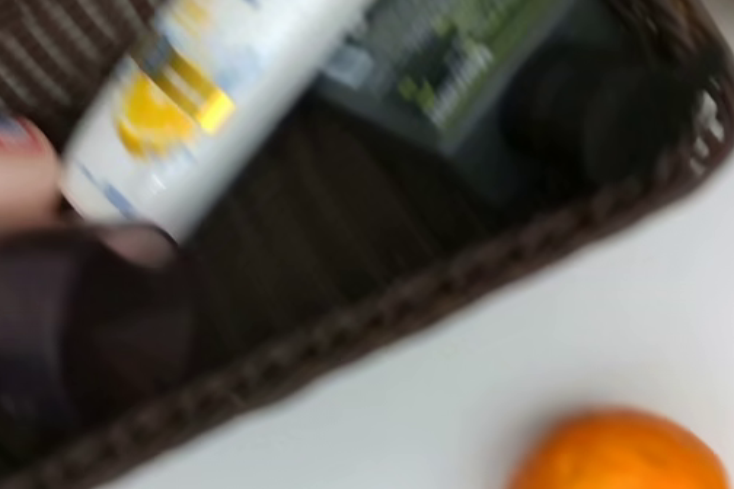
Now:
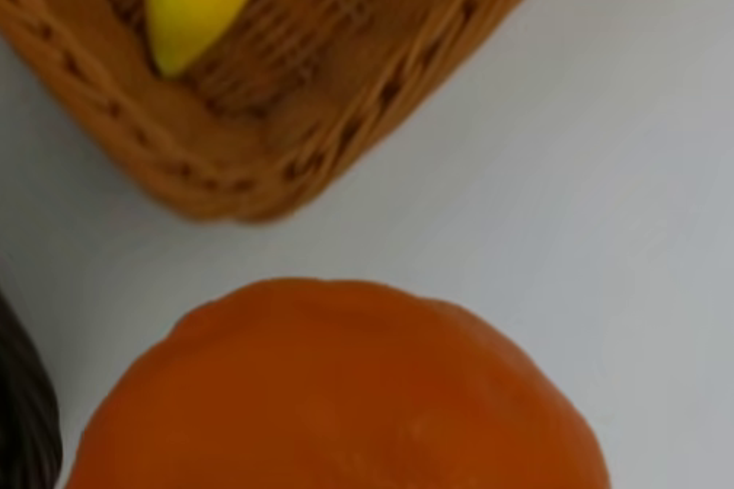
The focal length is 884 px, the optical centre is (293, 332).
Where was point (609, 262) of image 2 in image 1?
out of view
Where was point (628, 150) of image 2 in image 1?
out of view
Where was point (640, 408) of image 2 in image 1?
out of view
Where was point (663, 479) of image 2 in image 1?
out of view
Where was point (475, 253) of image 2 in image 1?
out of view
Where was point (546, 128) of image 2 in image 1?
out of view
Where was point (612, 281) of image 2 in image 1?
out of view
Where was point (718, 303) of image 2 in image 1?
out of view
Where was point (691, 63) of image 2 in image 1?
out of view
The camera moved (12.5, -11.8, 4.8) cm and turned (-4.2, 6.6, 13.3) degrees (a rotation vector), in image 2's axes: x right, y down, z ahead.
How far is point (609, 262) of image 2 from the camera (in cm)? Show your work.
Same point in image 1: out of view, so can't triangulate
Depth ≈ 28.4 cm
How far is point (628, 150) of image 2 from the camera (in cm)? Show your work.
Same point in image 1: out of view, so can't triangulate
Depth ≈ 28.4 cm
